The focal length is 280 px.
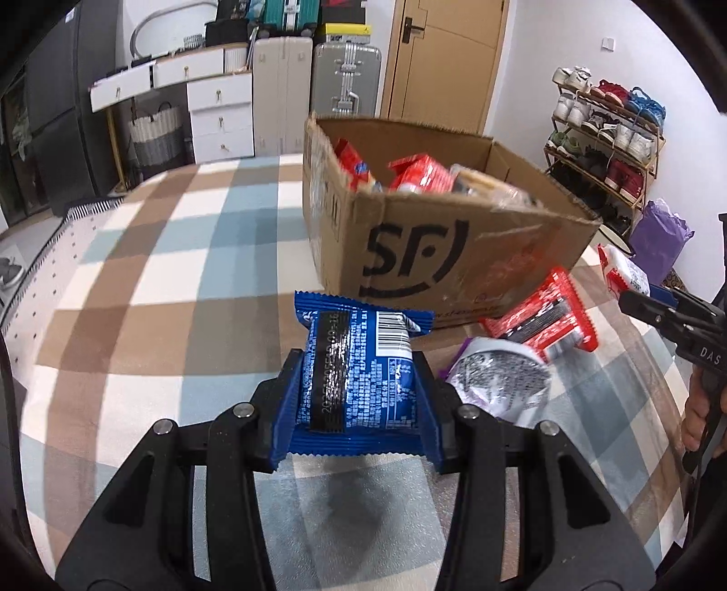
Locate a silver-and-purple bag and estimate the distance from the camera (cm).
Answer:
[500,382], 14.4 cm

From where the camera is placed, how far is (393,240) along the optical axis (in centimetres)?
14.2

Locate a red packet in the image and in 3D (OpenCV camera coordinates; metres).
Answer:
(541, 318), at (0.137, 0.024, 0.174)

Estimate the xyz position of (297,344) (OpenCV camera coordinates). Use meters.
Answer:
(-0.043, 0.043, 0.199)

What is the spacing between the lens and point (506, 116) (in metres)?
2.09

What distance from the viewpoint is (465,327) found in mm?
226

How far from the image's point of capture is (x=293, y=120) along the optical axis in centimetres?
149.7

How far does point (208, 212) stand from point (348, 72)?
5.140ft

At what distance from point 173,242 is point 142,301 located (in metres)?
0.09

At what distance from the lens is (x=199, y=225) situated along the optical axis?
293mm

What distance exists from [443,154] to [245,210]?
247 mm

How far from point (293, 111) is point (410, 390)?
1.79 meters

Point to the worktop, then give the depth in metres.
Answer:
(150, 272), 0.231 metres

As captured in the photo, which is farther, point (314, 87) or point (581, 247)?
point (314, 87)

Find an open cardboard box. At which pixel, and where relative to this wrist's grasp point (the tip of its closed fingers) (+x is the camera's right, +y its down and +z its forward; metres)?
(436, 254), offset (0.046, -0.053, 0.024)

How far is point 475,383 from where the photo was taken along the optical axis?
5.67 inches

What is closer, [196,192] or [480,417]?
[480,417]

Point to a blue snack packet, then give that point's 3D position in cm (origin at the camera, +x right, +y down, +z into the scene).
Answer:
[359, 368], at (0.1, 3.2, 10.7)

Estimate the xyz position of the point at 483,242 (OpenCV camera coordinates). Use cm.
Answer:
(7.6, -2.6, 15.4)

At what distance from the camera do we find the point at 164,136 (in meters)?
1.30

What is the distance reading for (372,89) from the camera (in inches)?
56.47

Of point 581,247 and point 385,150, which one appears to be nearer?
point 581,247
